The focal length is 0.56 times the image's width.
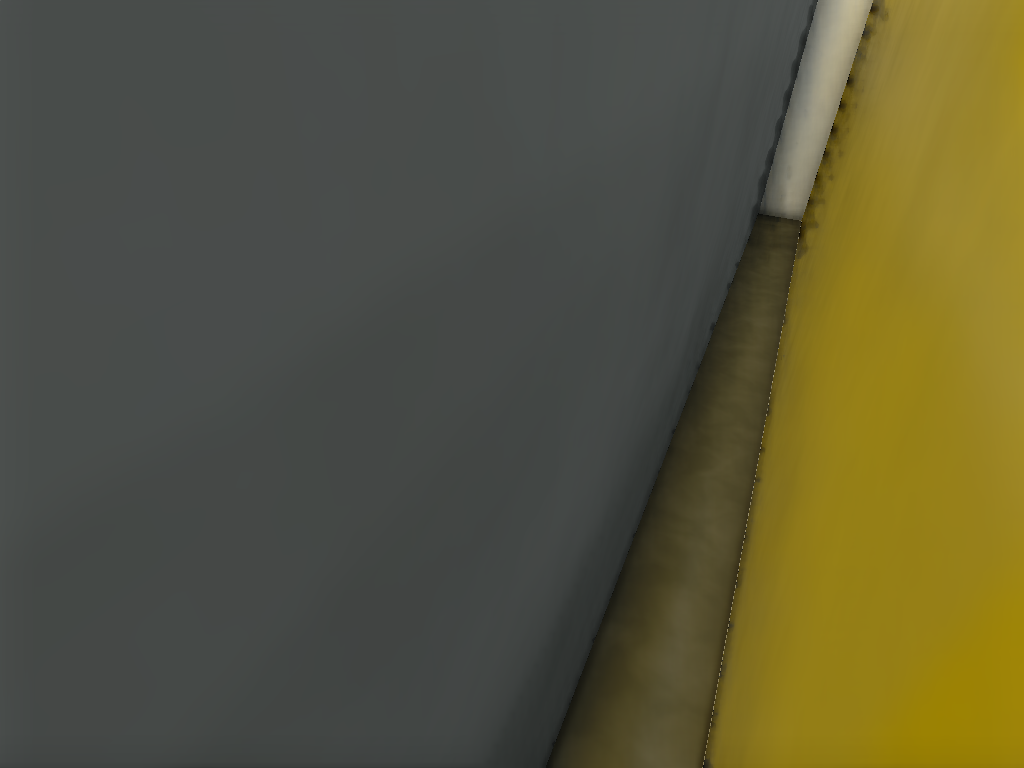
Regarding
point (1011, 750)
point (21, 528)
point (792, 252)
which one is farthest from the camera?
point (792, 252)

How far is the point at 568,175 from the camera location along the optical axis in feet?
0.405

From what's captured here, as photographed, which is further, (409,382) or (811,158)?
(811,158)

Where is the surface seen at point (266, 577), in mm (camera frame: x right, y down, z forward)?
(-28, 22, 68)

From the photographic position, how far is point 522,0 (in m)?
0.085

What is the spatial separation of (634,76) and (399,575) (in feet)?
0.427

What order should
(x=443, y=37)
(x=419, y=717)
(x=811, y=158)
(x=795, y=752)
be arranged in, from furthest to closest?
(x=811, y=158) > (x=795, y=752) > (x=419, y=717) > (x=443, y=37)

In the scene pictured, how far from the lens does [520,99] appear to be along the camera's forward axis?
94mm

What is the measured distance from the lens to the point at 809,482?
0.335 metres

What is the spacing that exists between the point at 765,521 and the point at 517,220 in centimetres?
44.0

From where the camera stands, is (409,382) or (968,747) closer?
(409,382)

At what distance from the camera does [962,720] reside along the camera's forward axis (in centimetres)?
11.2

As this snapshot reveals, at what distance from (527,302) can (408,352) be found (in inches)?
1.75

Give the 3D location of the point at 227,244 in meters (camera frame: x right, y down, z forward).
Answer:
(-0.024, -0.012, 0.050)

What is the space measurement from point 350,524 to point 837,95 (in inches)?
59.76

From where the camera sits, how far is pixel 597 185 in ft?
0.474

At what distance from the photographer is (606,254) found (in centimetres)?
17.2

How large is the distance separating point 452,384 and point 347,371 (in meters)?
0.030

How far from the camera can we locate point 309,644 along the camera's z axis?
8.0cm

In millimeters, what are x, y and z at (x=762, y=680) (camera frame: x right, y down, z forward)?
(129, 153, 303)

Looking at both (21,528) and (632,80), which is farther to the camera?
(632,80)

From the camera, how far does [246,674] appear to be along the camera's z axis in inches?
2.72

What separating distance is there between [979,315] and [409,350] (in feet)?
0.540
